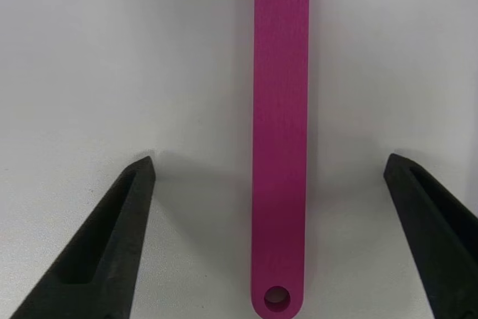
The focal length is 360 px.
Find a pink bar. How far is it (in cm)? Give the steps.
Position in the image: (275, 149)
Endpoints: (252, 154), (306, 154)
Apparent size = 306 − 252 = 54 px
Physical size ≈ 1.8 cm
Depth = focal length × physical size / apparent size = 360 × 1.8 / 54 = 12.0 cm
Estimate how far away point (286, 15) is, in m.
0.115
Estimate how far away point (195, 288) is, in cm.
13.3
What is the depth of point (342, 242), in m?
0.131
